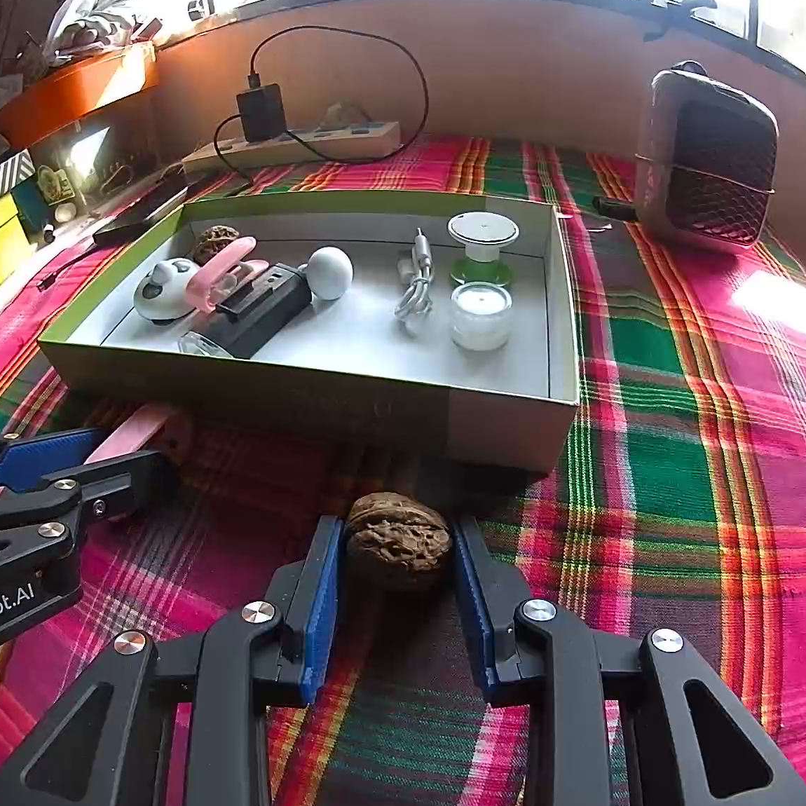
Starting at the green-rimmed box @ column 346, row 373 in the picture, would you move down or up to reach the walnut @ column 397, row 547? Down
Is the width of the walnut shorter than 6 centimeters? Yep
